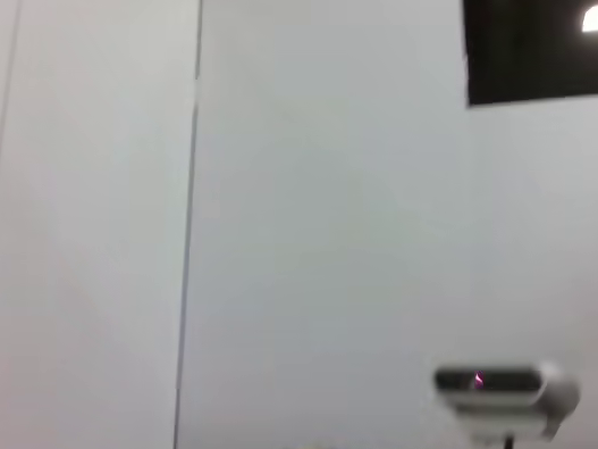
What's the camera depth reading for pixel column 263, row 284? In m, please. Reply in plain English.
It's roughly 0.895 m from the lens.
Where along the depth axis is pixel column 506, row 315, counting from the camera? In m, please. Reply in plain English.
Roughly 0.872 m from the viewpoint.
Tell me whether pixel column 70, row 254 is closer to the camera than pixel column 254, row 430.
Yes
In three-dimensional space, how far apart are pixel column 506, row 315 and pixel column 70, row 254? In m, please. Reply in plain English.
Close to 0.528 m.
